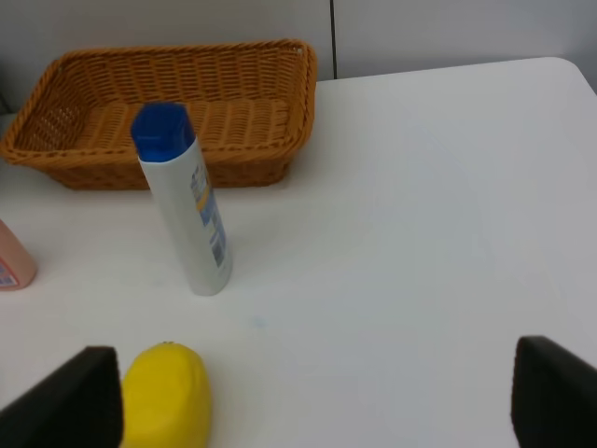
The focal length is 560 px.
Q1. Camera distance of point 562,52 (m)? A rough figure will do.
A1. 0.66 meters

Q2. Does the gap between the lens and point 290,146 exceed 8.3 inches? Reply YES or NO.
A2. YES

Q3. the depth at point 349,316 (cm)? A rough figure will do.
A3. 44 centimeters

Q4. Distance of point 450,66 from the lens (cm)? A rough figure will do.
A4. 68 centimeters

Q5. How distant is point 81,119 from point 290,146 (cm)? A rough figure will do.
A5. 29 centimeters

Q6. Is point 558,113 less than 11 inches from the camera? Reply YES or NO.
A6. NO

